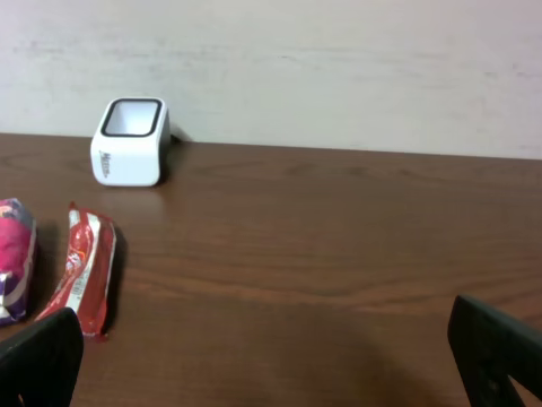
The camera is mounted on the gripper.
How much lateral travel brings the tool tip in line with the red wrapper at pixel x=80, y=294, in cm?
left 13.7

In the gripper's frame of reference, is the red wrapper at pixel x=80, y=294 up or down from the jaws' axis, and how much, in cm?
down 11.1

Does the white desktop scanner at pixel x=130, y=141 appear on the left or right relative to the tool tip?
left

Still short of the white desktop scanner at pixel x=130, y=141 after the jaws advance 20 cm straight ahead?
Yes

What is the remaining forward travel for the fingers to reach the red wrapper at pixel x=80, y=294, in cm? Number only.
15.4

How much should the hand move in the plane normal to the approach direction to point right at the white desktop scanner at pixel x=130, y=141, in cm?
left 16.2, down 5.2

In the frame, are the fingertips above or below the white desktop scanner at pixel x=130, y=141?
Below

